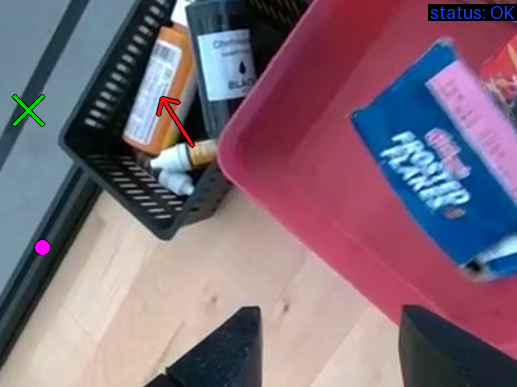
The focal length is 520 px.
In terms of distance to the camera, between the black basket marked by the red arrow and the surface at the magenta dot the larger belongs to the surface at the magenta dot.
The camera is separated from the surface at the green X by 164.6 centimeters.
